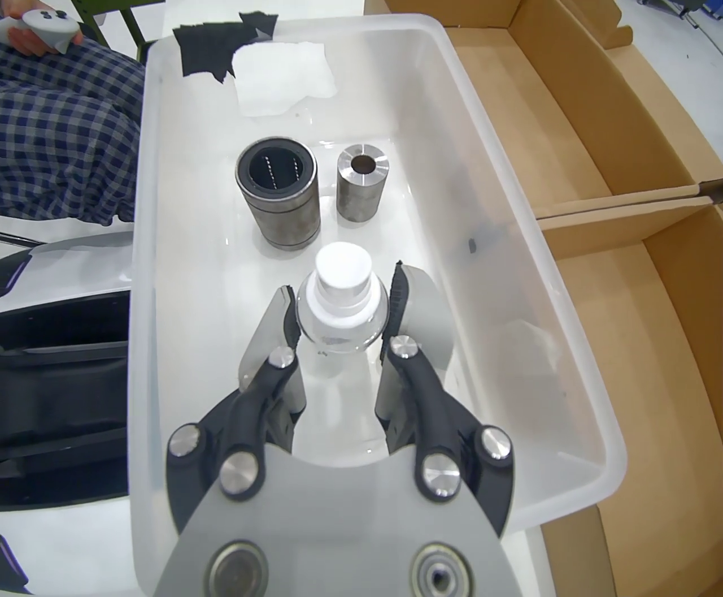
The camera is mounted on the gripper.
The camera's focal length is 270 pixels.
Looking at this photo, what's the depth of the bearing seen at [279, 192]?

roughly 16.3 cm

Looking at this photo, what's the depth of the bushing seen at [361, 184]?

roughly 19.1 cm

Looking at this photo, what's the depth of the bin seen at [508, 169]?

roughly 14.2 cm

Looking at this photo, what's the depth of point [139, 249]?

roughly 11.8 cm

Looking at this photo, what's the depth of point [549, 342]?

roughly 12.7 cm

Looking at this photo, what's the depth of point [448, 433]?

roughly 6.5 cm

